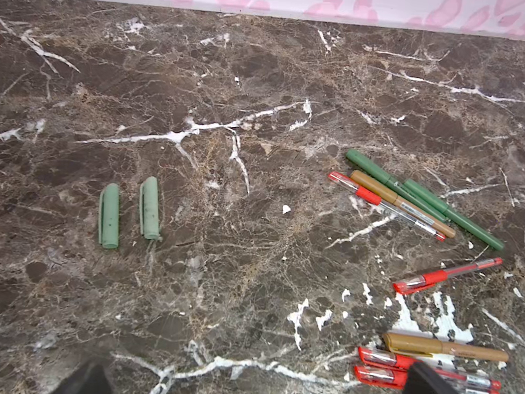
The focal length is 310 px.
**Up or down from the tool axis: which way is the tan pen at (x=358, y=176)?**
Down

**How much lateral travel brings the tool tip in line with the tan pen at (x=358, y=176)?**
Right 0.123 m

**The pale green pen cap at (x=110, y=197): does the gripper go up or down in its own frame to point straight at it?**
Down

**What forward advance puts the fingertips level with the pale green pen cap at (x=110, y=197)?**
About 0.203 m

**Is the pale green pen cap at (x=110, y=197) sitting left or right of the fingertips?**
Left

